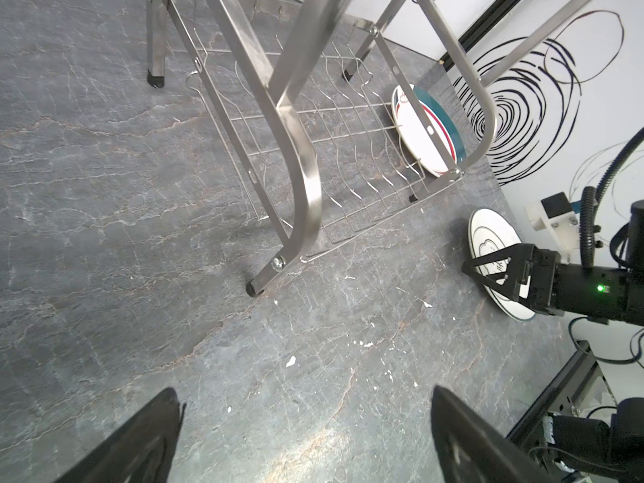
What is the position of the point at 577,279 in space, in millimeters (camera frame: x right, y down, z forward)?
(300, 42, 335)

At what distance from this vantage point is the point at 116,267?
20.4 cm

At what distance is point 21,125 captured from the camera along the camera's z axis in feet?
0.658

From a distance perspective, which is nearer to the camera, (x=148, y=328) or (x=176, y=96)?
(x=148, y=328)

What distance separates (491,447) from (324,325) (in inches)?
8.89

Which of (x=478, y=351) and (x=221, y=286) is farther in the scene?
(x=478, y=351)

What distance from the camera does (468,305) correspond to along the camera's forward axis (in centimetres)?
43.7

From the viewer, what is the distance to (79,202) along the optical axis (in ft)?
0.671

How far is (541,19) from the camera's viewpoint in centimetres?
63.8

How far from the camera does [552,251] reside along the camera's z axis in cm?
34.6

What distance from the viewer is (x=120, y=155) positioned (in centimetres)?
23.3

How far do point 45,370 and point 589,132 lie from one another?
0.890 m

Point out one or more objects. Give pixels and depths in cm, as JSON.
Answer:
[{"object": "dish rack", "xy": [294, 125], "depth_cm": 14.4}]

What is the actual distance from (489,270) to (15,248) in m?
0.563

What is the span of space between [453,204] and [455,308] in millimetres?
196

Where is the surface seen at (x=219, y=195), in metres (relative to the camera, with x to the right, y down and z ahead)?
(-0.105, -0.044, 0.272)

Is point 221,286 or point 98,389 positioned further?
point 221,286

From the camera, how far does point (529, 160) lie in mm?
671
